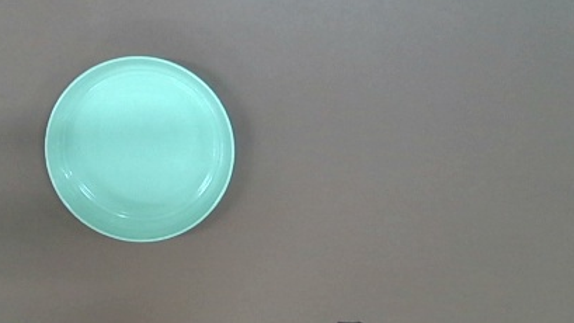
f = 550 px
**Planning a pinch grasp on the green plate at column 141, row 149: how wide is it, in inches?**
7.8in

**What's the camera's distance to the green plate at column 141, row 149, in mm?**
589mm

